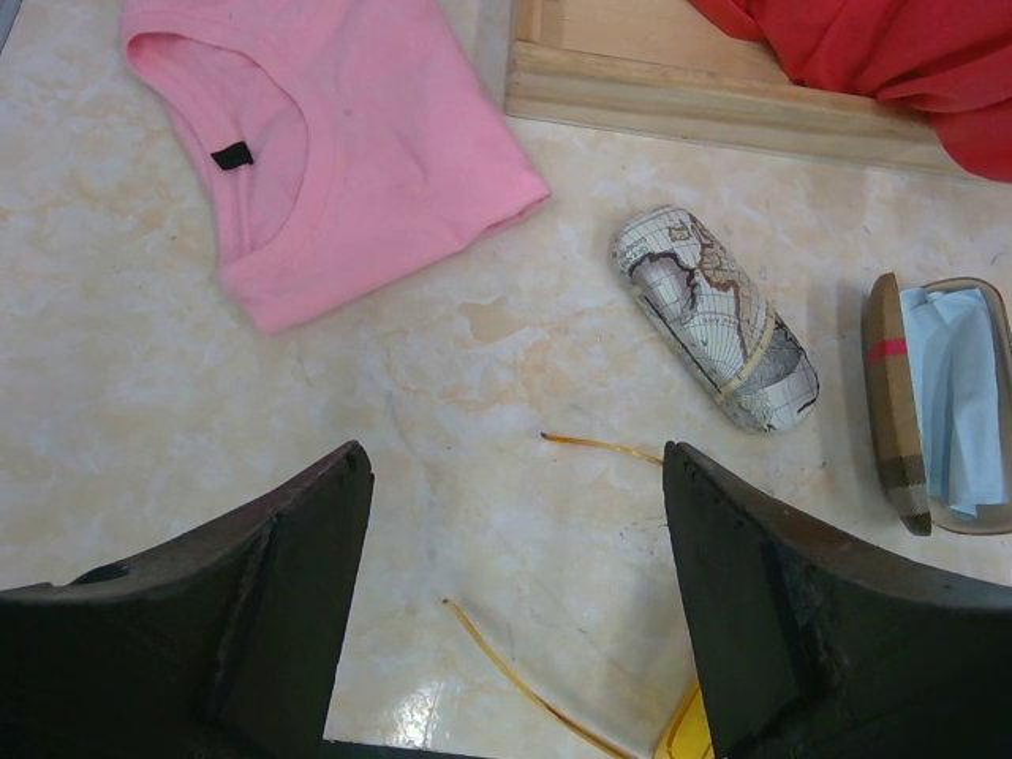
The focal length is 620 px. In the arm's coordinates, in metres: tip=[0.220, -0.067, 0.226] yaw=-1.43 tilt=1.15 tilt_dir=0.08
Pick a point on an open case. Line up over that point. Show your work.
Open case: at (894, 396)
Going straight down, the gripper lands at: (470, 513)
Gap right in the picture ≈ 0.240 m
Gap up in the picture ≈ 0.065 m
Picture right, in the arm's axes = (cos(yaw), sin(yaw)) = (cos(-1.43), sin(-1.43)) = (0.140, -0.990)
Picture up, in the arm's axes = (-sin(yaw), cos(yaw)) = (0.990, 0.140)
Move = gap right × picture right + gap up × picture up = 0.240 × (0.140, -0.990) + 0.065 × (0.990, 0.140) = (0.098, -0.228) m
Target = tip + move = (0.220, -0.067) + (0.098, -0.228) = (0.318, -0.295) m
Length of the move = √(0.098² + (-0.228)²) = 0.248 m
Already lined up (within 0.02 m)? 0.248 ≥ 0.02, so no
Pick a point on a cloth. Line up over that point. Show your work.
Cloth: at (957, 404)
Going straight down, the gripper lands at: (470, 513)
Gap right in the picture ≈ 0.295 m
Gap up in the picture ≈ 0.066 m
Picture right, in the arm's axes = (cos(yaw), sin(yaw)) = (cos(-1.43), sin(-1.43)) = (0.140, -0.990)
Picture up, in the arm's axes = (-sin(yaw), cos(yaw)) = (0.990, 0.140)
Move = gap right × picture right + gap up × picture up = 0.295 × (0.140, -0.990) + 0.066 × (0.990, 0.140) = (0.107, -0.283) m
Target = tip + move = (0.220, -0.067) + (0.107, -0.283) = (0.327, -0.350) m
Length of the move = √(0.107² + (-0.283)²) = 0.303 m
Already lined up (within 0.02 m)? 0.303 ≥ 0.02, so no
